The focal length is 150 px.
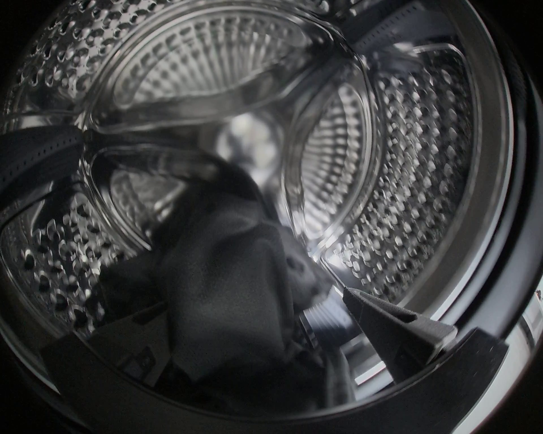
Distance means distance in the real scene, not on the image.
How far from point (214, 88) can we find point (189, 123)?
51mm

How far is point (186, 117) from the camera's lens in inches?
5.34

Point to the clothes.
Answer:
(226, 294)

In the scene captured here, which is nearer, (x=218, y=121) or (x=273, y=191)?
(x=218, y=121)

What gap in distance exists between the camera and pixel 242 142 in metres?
0.16

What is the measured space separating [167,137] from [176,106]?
0.128ft

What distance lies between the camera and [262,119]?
15.8cm

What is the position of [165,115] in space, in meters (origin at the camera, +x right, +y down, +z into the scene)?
(-0.124, -0.120, 0.127)

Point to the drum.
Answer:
(406,169)

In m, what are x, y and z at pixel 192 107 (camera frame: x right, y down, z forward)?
(-0.090, -0.126, 0.133)

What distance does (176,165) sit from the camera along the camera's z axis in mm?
160

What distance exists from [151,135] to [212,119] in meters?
0.08

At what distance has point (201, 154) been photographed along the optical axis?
15.7 centimetres

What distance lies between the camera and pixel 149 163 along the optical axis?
0.490ft

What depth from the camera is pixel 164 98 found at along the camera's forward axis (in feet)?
0.39

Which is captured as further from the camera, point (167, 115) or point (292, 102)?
point (292, 102)

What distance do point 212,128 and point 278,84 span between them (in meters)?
0.10

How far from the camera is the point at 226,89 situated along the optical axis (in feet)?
0.43
